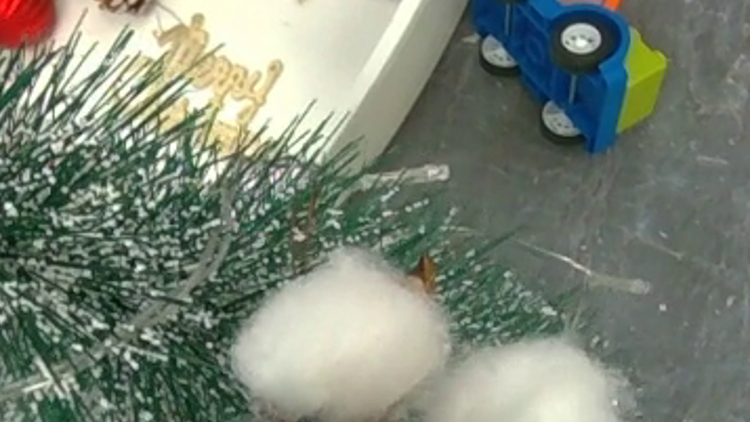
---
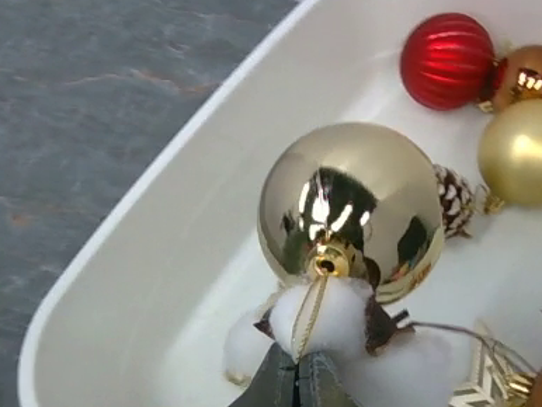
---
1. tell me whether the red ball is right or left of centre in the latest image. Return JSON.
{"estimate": "right"}
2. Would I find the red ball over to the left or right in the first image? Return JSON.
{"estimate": "left"}
